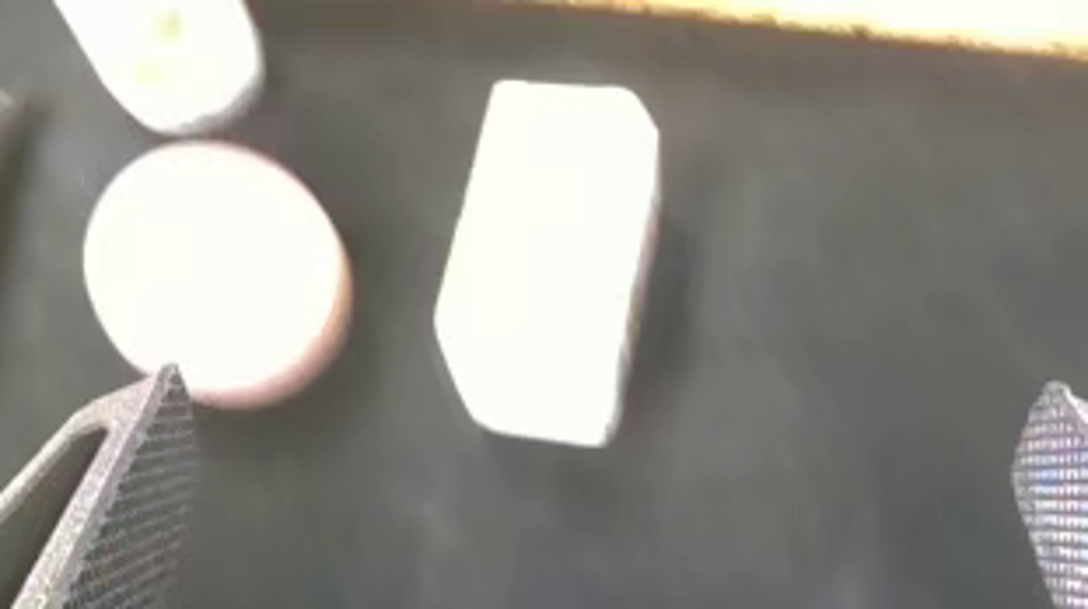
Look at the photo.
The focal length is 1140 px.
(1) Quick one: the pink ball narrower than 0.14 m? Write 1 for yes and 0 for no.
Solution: 1
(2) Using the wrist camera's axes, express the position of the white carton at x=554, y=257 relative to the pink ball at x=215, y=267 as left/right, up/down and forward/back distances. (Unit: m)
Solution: 0.088 right / 0.001 up / 0.009 back
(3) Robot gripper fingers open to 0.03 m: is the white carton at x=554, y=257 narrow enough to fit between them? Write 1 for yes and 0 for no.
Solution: 0
